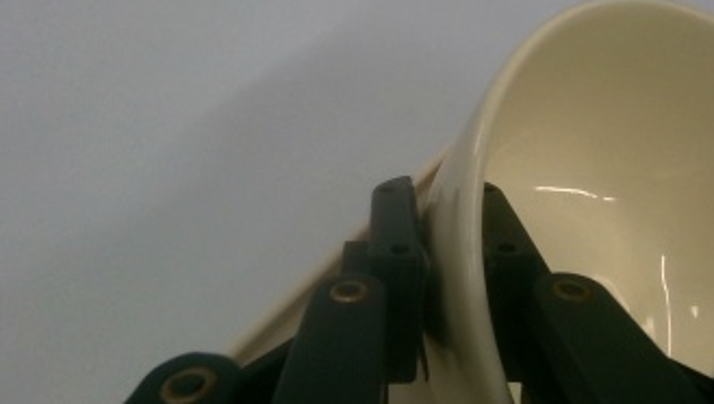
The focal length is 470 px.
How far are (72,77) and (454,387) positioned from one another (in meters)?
0.114

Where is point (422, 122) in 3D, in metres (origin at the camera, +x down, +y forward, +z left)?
(-0.026, 0.150, -0.021)

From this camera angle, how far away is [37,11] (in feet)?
0.400

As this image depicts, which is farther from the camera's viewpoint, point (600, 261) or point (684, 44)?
point (600, 261)

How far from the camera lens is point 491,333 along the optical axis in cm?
6.6

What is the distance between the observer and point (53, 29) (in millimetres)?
122

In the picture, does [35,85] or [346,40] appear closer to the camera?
[35,85]

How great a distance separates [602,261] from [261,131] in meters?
0.103

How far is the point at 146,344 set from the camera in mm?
106

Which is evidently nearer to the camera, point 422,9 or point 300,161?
point 300,161

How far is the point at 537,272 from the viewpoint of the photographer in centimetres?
7.0

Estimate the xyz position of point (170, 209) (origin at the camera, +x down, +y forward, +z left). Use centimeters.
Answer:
(0.2, 11.7, 4.5)

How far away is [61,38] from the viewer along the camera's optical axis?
122 millimetres

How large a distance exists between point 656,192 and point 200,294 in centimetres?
11.9

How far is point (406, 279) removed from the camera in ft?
0.242

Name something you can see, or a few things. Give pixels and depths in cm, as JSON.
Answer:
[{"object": "bowl", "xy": [678, 187], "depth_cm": 11.7}]

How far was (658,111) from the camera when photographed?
0.360 feet

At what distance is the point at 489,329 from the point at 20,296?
0.095 meters
